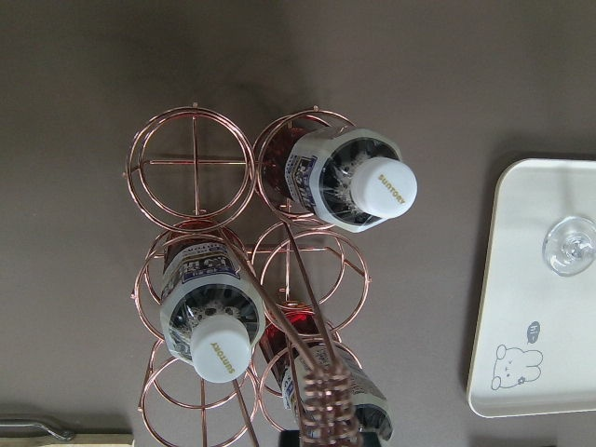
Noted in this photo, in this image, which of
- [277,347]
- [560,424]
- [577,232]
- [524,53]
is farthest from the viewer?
[560,424]

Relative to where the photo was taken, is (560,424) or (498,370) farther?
(560,424)

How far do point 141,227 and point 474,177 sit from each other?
341 millimetres

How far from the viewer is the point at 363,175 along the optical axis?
0.725 feet

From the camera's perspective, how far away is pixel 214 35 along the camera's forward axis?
38.7cm

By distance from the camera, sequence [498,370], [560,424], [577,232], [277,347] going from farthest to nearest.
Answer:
1. [560,424]
2. [498,370]
3. [577,232]
4. [277,347]

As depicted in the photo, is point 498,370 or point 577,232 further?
point 498,370

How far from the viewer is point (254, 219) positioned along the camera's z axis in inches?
16.93

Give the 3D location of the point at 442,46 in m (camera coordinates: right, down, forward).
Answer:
(0.139, -0.174, 0.418)

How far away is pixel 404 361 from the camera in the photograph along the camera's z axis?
19.39 inches

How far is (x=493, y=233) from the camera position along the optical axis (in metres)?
0.46

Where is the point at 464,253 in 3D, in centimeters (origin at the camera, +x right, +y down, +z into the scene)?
(18.0, 3.0, 47.2)

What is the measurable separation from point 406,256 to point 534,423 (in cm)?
29.0

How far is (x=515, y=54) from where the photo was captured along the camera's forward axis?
1.409 feet

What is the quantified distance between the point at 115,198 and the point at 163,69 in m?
0.13

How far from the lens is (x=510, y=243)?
47.5cm

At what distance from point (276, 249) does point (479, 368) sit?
0.28 metres

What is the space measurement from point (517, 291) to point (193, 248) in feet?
1.22

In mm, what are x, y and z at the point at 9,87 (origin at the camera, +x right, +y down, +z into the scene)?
(-250, -120, 373)

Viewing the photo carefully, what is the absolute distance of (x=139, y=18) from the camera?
37.5cm

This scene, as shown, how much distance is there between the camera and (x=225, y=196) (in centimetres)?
42.1

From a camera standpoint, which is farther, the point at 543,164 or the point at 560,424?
the point at 560,424

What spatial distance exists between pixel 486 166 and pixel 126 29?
37.1 cm
